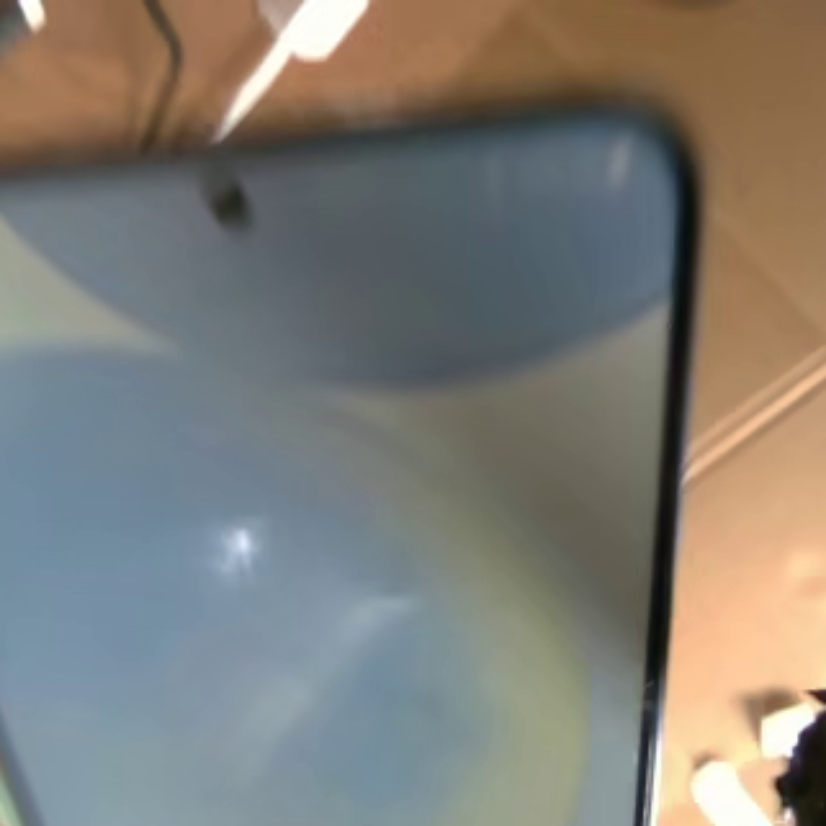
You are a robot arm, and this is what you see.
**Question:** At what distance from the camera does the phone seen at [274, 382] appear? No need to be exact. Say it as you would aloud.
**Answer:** three inches

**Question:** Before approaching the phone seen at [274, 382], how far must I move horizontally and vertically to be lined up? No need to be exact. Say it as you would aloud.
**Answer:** left zero inches, then up two inches

